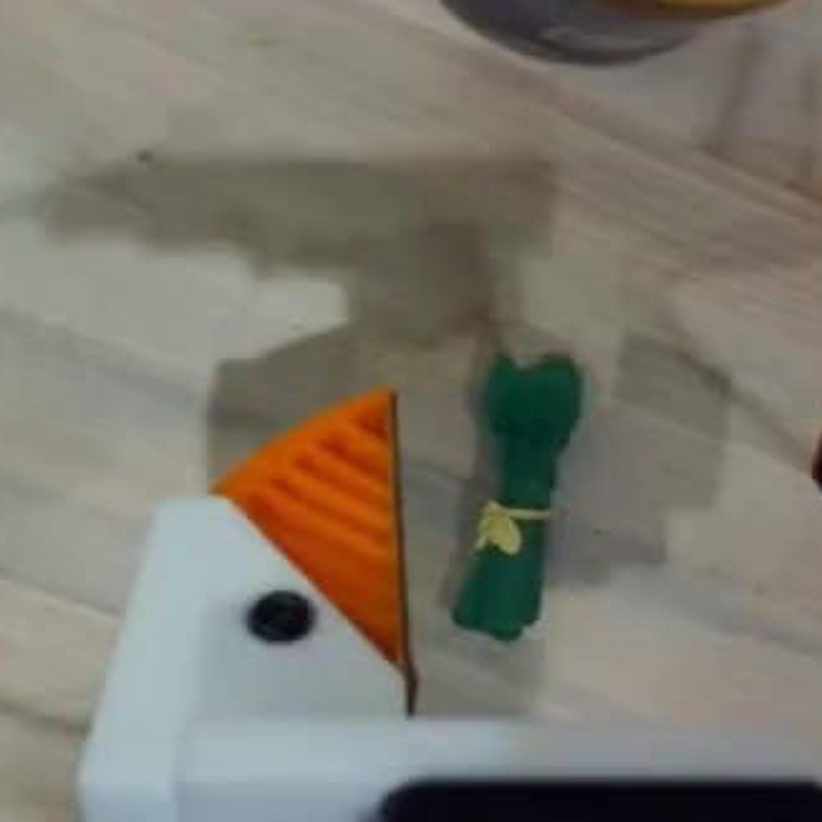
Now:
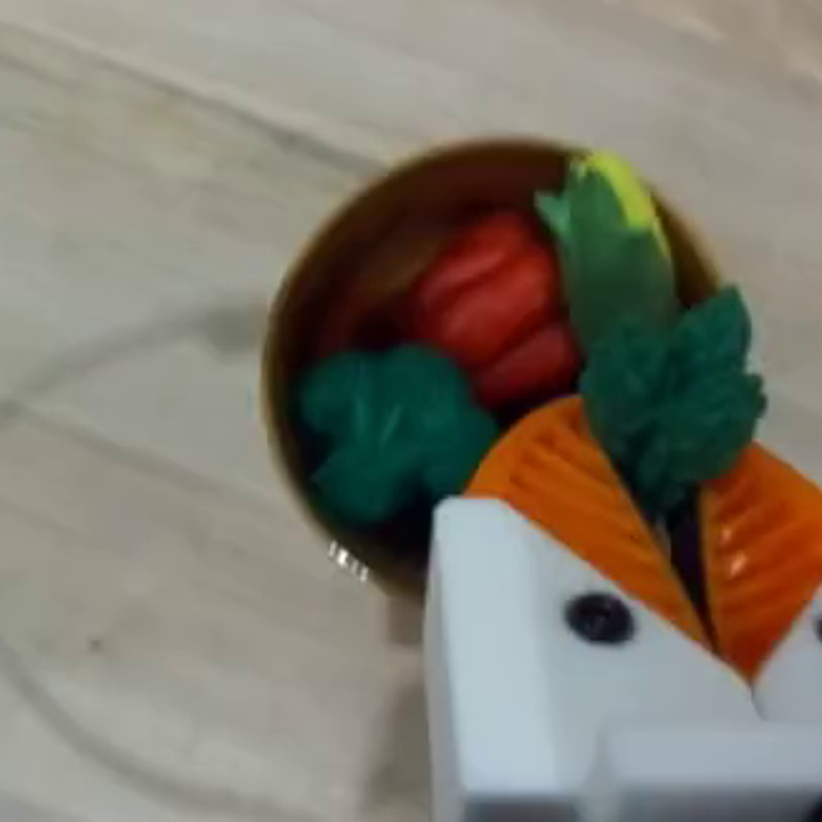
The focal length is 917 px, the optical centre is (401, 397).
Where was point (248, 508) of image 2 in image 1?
[329, 1]
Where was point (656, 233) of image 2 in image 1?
out of view
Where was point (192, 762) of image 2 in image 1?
[261, 300]
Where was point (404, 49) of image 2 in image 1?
out of view
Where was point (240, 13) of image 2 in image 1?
out of view
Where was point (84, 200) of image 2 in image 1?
out of view
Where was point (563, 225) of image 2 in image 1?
out of view
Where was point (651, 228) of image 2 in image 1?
out of view
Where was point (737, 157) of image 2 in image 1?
out of view
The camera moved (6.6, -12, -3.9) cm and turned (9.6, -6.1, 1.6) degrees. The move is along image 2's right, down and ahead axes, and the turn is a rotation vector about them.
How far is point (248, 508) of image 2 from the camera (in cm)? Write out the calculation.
Match in image 1: (329, 1)
Lens distortion: small
Without the rotation = (329, 1) rotated by (-9.6, 6.1, -1.6) degrees = (420, 174)
Shift in y = 174 - 508 = -334 px
Pixels from centre = 174 - 397 = -223 px
Depth = (focal length × move down - pixels from centre × move ahead) / shift = (917 × (-12) - (-223) × (-3.9)) / (-334) = (-11004 - 869.7) / (-334) = -11873.7 / (-334) = 35.6 cm
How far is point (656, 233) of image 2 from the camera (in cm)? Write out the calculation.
Match in image 1: out of view, so can't triangulate
Depth ≈ 25.2 cm
